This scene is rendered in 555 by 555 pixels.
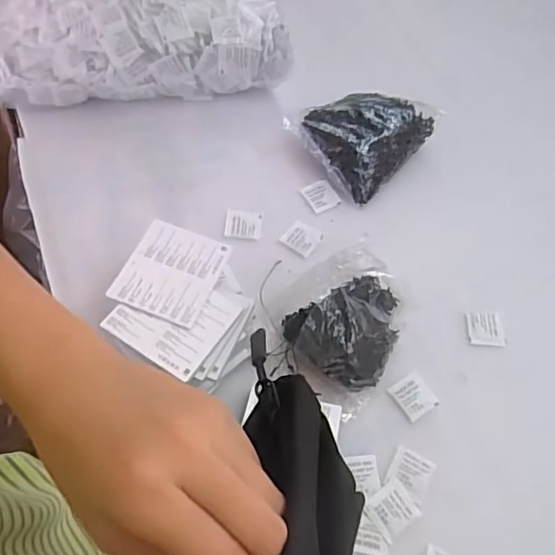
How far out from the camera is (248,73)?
747 millimetres

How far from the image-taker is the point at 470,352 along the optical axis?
608 millimetres

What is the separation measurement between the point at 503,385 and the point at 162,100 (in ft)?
1.836

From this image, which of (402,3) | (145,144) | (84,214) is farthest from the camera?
(402,3)

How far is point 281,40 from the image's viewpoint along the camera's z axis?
73.3cm

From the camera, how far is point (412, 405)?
22.32 inches

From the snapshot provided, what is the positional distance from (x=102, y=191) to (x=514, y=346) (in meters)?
0.513

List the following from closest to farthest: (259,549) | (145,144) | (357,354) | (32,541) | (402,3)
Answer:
(259,549), (32,541), (357,354), (145,144), (402,3)

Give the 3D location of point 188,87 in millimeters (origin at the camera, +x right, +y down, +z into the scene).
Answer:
(-121, -257, 750)

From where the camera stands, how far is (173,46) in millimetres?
700

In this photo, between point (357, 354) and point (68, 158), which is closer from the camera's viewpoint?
point (357, 354)

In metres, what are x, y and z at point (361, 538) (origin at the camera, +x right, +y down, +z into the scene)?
(0.074, 0.230, 0.500)

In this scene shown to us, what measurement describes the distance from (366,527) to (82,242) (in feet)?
1.382

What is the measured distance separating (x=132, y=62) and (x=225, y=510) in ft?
2.062

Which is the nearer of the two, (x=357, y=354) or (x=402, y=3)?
(x=357, y=354)

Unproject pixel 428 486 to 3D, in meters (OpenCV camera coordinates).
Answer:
(0.142, 0.197, 0.533)

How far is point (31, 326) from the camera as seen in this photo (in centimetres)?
25.8

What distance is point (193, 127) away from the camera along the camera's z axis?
0.748 m

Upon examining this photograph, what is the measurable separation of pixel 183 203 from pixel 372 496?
1.275 feet

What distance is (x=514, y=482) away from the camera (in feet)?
1.791

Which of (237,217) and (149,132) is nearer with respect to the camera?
(237,217)

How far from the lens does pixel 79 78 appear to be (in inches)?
27.40
